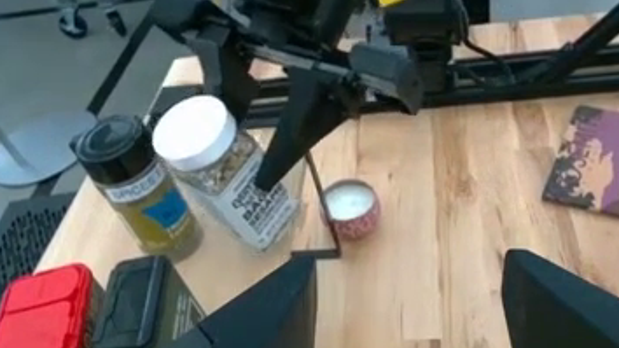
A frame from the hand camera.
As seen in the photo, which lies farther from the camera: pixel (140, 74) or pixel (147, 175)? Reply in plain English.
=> Pixel (140, 74) is the more distant one.
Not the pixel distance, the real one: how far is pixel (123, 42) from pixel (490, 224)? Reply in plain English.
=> About 2434 mm apart.
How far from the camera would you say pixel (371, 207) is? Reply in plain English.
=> Somewhere near 572 mm.
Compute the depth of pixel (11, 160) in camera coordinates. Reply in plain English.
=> Pixel (11, 160) sits about 2146 mm away.
